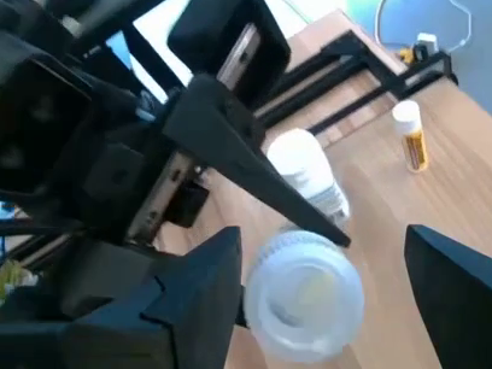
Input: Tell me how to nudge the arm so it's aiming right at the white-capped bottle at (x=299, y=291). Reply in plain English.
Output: 0.009 m left and 0.010 m down.
